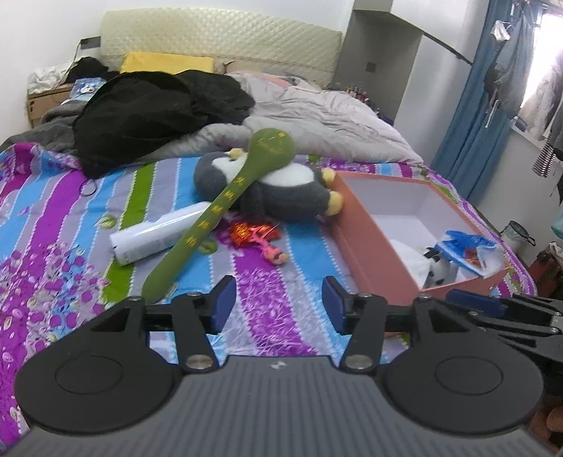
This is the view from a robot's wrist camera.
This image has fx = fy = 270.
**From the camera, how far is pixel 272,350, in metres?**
~0.350 metres

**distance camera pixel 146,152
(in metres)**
~0.622 metres

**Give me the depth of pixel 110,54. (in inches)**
~51.8 inches

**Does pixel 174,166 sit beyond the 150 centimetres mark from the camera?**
nope

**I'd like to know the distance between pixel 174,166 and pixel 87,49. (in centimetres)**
~174.0 centimetres

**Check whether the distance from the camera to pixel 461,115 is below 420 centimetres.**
yep

